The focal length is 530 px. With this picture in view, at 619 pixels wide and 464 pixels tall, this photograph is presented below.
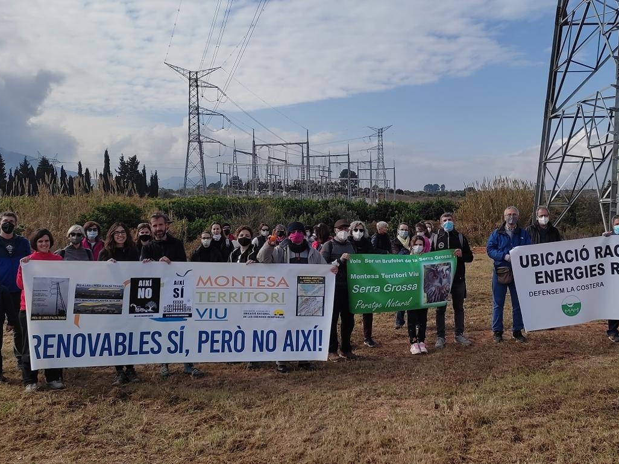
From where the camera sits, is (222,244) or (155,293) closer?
(155,293)

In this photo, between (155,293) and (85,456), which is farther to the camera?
(155,293)

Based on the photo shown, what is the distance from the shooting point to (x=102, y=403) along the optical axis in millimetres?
5216

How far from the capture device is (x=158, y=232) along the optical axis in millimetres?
6200

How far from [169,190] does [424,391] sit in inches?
2578

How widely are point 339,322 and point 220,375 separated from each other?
10.8 ft

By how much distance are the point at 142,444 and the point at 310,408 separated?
1.54 meters

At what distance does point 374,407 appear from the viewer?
5.08 m

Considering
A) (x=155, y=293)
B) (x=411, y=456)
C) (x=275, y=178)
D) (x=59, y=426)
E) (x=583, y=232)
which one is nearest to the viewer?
(x=411, y=456)

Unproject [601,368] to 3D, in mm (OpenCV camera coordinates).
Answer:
(3320, 1554, 5977)

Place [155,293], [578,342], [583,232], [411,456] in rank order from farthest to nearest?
[583,232]
[578,342]
[155,293]
[411,456]

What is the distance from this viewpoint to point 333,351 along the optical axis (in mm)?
6788

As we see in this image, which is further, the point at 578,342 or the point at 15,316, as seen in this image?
the point at 578,342

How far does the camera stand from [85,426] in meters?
4.72

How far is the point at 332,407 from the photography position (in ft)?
16.6

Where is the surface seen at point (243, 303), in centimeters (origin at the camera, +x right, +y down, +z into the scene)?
(-76, 82, 613)

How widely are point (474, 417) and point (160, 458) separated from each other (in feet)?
8.68

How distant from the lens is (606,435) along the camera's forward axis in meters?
4.17

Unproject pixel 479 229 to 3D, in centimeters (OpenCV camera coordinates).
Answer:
(821, -10, 2547)

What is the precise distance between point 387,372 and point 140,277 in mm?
3006

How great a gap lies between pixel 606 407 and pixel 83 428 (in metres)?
4.70

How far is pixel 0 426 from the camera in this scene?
4.80 metres

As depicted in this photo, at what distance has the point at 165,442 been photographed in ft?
14.3
